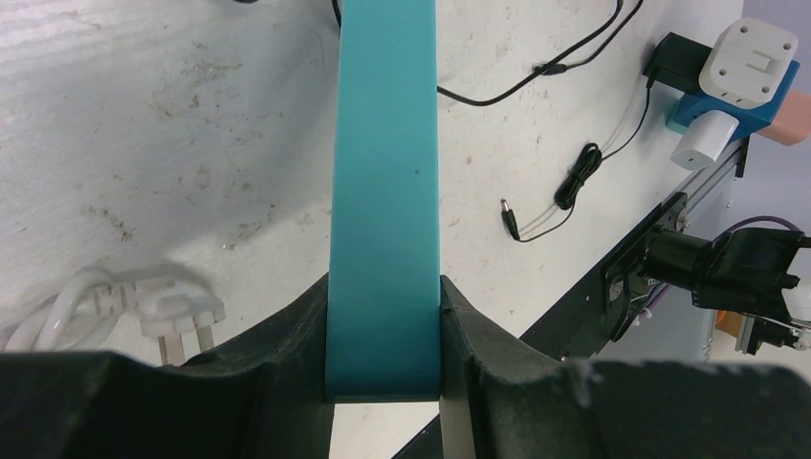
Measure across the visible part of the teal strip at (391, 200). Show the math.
Actual size ~ 3.0 cm
Edges: (333, 200), (438, 200)
Apparent size = 438 - 333 = 105 px
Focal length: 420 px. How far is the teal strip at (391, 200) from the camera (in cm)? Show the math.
Depth = focal length * actual size / apparent size = 420 * 3.0 / 105 = 12.0 cm
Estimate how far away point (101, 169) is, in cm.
16.2
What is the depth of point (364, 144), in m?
0.122
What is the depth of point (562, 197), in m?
0.360
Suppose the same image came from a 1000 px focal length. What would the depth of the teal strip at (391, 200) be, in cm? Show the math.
Depth = focal length * actual size / apparent size = 1000 * 3.0 / 105 = 28.6 cm
